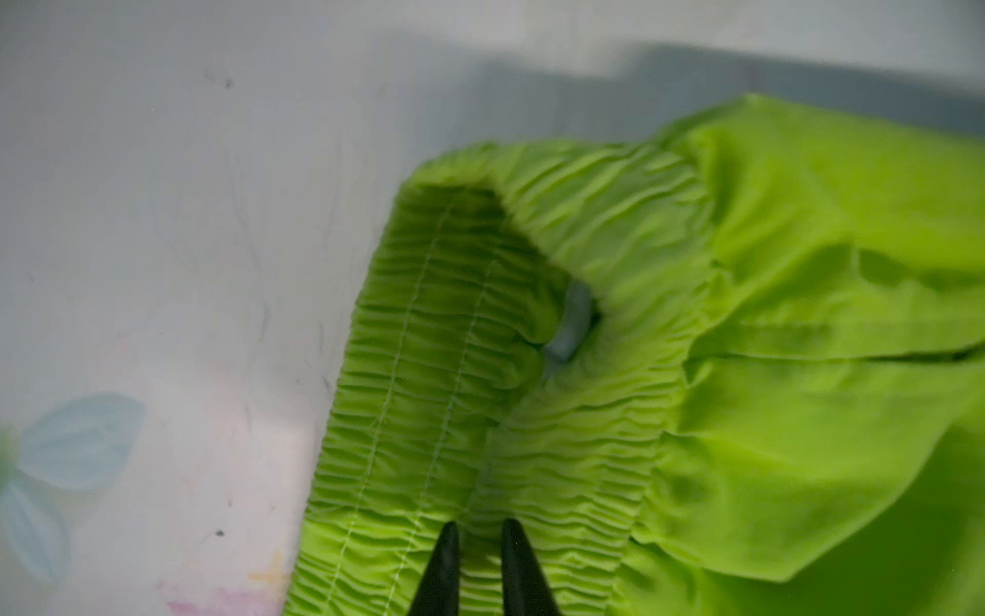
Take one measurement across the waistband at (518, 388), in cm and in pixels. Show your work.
Physical size: about 9.2 cm
Endpoints: (348, 347), (663, 423)
Apparent size = sqrt((663 - 348)^2 + (423 - 347)^2) = 324 px
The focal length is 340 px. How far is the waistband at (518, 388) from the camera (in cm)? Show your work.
Depth = focal length * physical size / apparent size = 340 * 9.2 / 324 = 9.7 cm
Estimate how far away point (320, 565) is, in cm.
11.1
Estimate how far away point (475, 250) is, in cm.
9.9
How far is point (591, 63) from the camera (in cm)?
10.5
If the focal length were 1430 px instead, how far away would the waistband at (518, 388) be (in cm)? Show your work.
Depth = focal length * physical size / apparent size = 1430 * 9.2 / 324 = 40.6 cm
